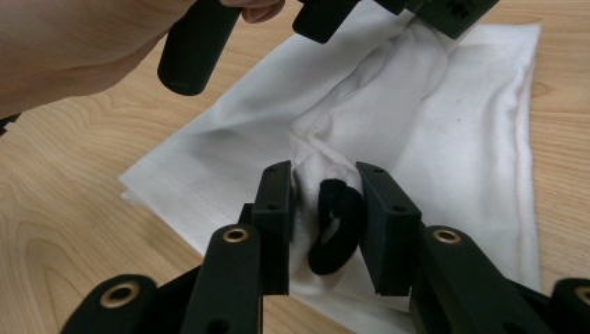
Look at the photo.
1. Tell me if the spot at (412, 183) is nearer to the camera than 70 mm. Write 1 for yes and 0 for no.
0
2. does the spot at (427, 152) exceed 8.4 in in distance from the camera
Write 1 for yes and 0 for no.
0
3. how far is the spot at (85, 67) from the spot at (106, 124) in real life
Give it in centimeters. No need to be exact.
roughly 22 cm
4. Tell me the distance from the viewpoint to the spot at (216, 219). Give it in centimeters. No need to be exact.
roughly 16 cm
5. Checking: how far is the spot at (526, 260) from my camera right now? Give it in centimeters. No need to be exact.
roughly 11 cm
